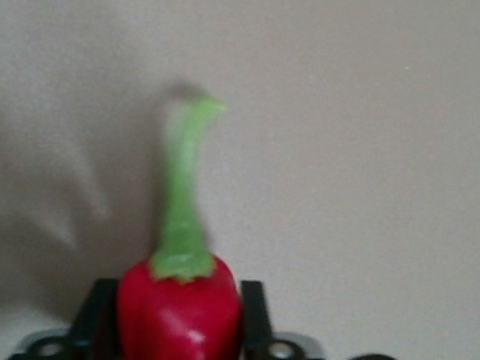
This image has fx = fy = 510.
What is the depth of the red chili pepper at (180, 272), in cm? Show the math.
Actual size ≈ 2.9 cm
Edge pixels: (126, 272), (230, 272)
Apparent size = 230 - 126 = 104 px
Depth = focal length × actual size / apparent size = 510 × 2.9 / 104 = 14.2 cm
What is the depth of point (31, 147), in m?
0.137
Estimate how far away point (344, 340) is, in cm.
20.8
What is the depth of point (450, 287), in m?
0.233
